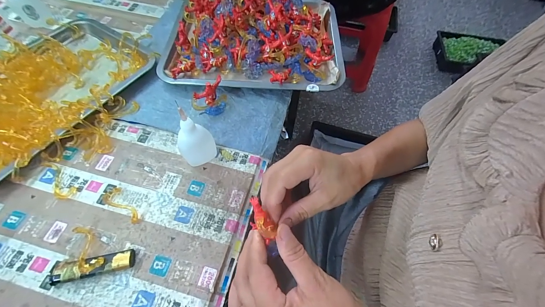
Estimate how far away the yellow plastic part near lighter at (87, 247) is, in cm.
26.2
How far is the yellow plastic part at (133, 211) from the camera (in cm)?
29.5
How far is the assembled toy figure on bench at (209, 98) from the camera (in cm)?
35.3
